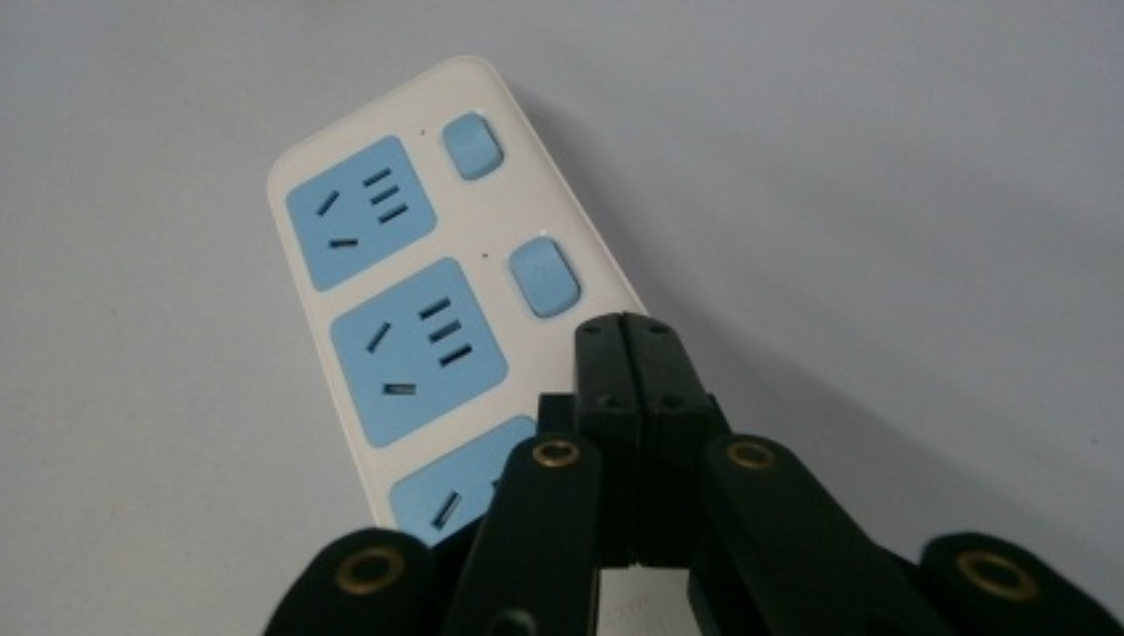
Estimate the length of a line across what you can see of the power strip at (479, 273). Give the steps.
Physical size: about 6.9 cm
Edge pixels: (324, 370), (583, 209)
Size in the image = sqrt((583 - 324)^2 + (370 - 209)^2) = 305 px
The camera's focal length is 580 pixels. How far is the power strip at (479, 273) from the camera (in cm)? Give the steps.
Distance from the camera = focal length * physical size / size in the image = 580 * 6.9 / 305 = 13.1 cm
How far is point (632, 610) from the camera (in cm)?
8.3
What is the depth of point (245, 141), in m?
0.201
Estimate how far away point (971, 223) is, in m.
0.140
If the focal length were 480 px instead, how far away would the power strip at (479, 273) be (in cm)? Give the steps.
Distance from the camera = focal length * physical size / size in the image = 480 * 6.9 / 305 = 10.9 cm
